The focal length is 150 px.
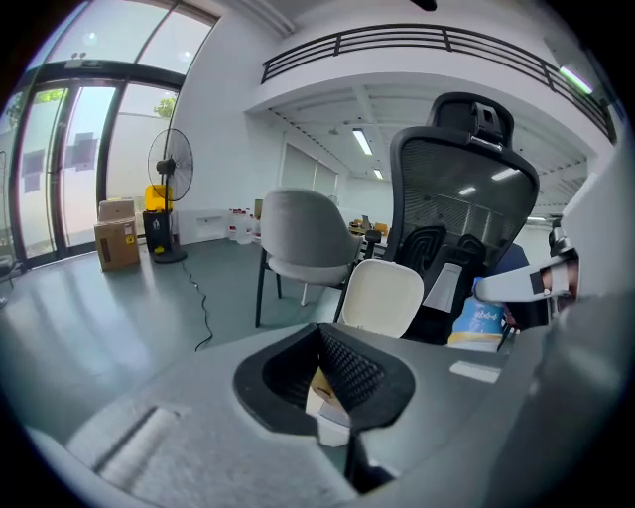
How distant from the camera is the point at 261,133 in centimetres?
250.7

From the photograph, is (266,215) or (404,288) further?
(266,215)

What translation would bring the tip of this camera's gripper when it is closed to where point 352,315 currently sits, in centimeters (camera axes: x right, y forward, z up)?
(10.0, 30.8, -13.6)

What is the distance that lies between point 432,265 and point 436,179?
263 mm

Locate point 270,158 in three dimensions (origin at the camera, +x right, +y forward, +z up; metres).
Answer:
(-1.024, 2.942, 2.077)

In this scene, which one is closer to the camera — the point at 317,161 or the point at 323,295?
the point at 323,295

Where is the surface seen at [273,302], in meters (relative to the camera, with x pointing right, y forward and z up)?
(-0.333, 1.100, -0.393)

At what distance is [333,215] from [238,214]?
2269 millimetres

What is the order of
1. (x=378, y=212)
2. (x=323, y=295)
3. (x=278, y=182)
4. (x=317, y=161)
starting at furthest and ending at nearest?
(x=378, y=212) → (x=317, y=161) → (x=278, y=182) → (x=323, y=295)

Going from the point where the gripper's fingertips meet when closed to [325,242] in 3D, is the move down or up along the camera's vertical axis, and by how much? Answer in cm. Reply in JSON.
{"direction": "up", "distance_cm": 8.4}

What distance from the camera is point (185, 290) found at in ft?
3.201

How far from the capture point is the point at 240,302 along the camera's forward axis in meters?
1.024

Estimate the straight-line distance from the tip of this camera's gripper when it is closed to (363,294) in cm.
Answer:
31.8

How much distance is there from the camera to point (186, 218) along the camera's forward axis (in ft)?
5.879

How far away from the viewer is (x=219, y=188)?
220.6 centimetres

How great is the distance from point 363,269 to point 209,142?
9.588 ft

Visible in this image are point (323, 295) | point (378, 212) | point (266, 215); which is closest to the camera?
point (266, 215)

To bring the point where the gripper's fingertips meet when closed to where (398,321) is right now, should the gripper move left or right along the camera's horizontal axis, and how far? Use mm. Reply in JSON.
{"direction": "right", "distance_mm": 216}

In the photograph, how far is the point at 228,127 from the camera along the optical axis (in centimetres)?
191.6

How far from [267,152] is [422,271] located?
3.541 meters

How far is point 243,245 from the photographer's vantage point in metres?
2.268

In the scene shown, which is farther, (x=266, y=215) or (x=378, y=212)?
(x=378, y=212)

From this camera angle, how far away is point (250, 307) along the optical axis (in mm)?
994

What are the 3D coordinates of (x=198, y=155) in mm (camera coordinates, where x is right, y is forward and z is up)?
(-1811, 1716, 1486)

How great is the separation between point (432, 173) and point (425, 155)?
5.6 centimetres

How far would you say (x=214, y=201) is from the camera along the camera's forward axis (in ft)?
7.235

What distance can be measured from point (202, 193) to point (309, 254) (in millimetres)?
2493
